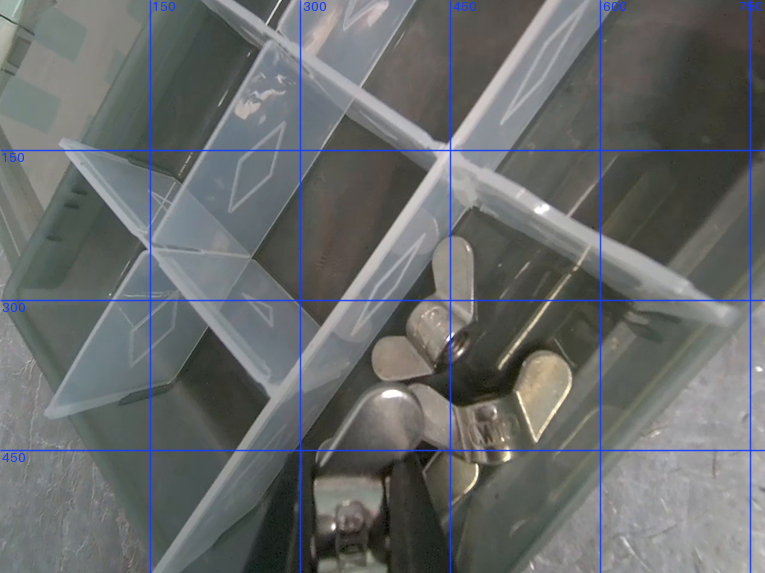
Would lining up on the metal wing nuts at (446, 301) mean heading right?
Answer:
Yes
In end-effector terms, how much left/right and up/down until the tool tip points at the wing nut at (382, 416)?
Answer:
0.3 inches to the right, then 0.8 inches up
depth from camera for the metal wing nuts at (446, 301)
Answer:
5.2 inches
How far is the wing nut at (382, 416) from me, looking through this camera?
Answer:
3.4 inches
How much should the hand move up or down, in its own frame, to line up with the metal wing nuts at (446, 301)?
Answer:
0.6 inches up
